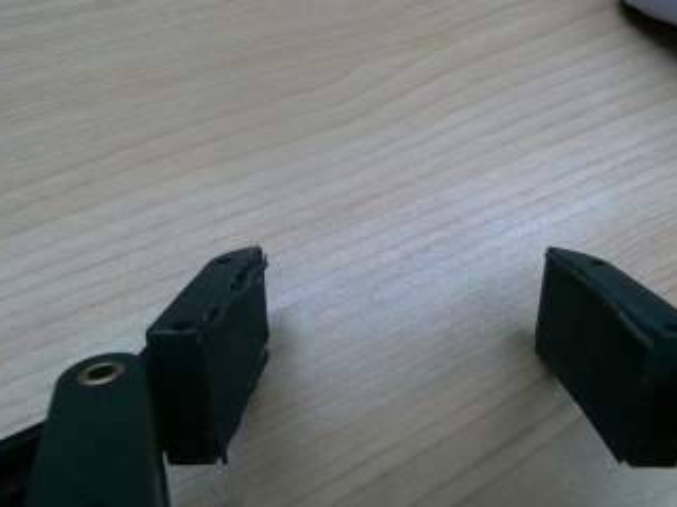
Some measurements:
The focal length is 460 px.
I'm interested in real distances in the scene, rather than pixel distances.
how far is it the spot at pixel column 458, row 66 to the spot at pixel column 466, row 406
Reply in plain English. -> roughly 11.1 centimetres
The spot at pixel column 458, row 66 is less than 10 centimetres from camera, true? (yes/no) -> No.
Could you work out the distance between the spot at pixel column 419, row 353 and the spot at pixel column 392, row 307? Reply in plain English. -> Roughly 1.3 centimetres.
